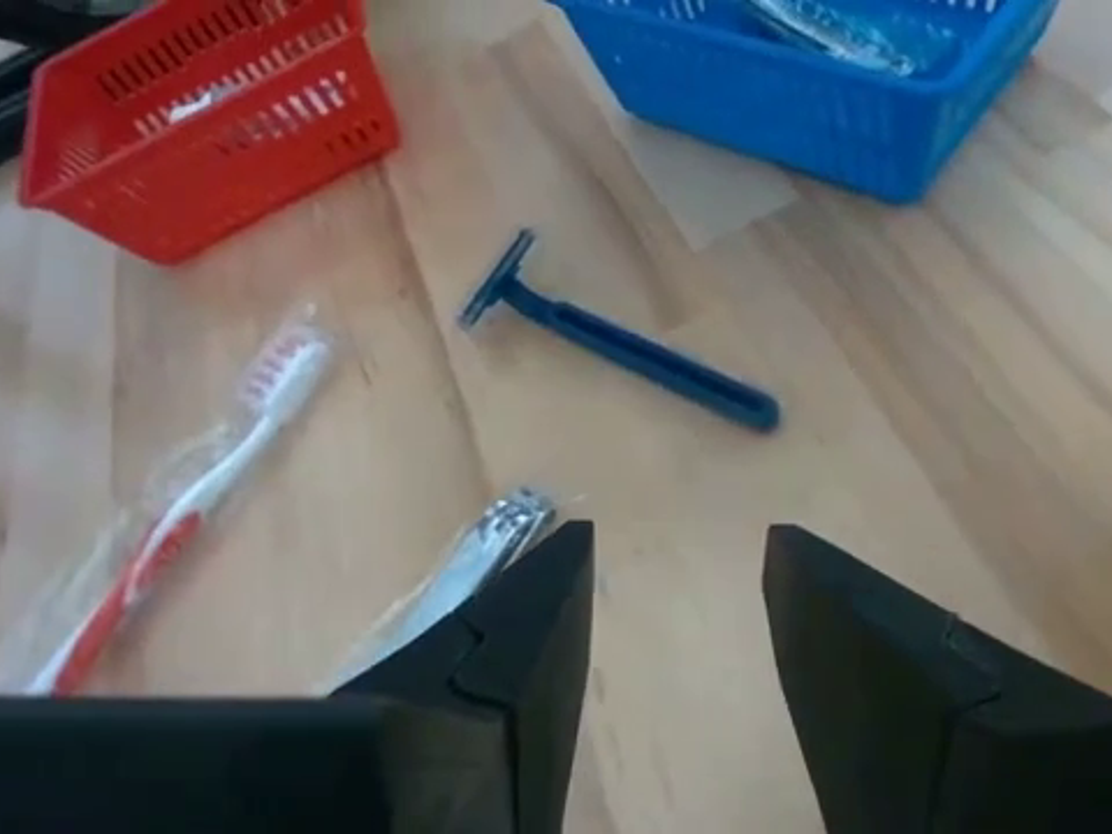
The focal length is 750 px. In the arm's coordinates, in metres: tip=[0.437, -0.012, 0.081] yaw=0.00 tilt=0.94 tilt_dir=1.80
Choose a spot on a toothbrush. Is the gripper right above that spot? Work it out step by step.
Toothbrush: at (283, 378)
Where the gripper would land: (776, 679)
Gap right in the picture: about -0.159 m
Gap up in the picture: about 0.106 m
Picture right, in the arm's axes = (cos(yaw), sin(yaw)) = (cos(0.00), sin(0.00)) = (1.000, 0.000)
Picture up, in the arm's axes = (-sin(yaw), cos(yaw)) = (0.000, 1.000)
Move = gap right * picture right + gap up * picture up = -0.159 * (1.000, 0.000) + 0.106 * (0.000, 1.000) = (-0.159, 0.106) m
Target = tip + move = (0.437, -0.012) + (-0.159, 0.106) = (0.278, 0.094) m
Length of the move = sqrt((-0.159)^2 + 0.106^2) = 0.191 m
Lined up (within 0.02 m)? 0.191 >= 0.02, so no
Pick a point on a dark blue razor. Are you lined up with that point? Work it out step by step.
Dark blue razor: at (735, 401)
Where the gripper would land: (776, 679)
Gap right in the picture: about -0.004 m
Gap up in the picture: about 0.076 m
Picture right, in the arm's axes = (cos(yaw), sin(yaw)) = (cos(0.00), sin(0.00)) = (1.000, 0.000)
Picture up, in the arm's axes = (-sin(yaw), cos(yaw)) = (0.000, 1.000)
Move = gap right * picture right + gap up * picture up = -0.004 * (1.000, 0.000) + 0.076 * (0.000, 1.000) = (-0.004, 0.076) m
Target = tip + move = (0.437, -0.012) + (-0.004, 0.076) = (0.433, 0.064) m
Length of the move = sqrt((-0.004)^2 + 0.076^2) = 0.076 m
Lined up (within 0.02 m)? 0.076 >= 0.02, so no
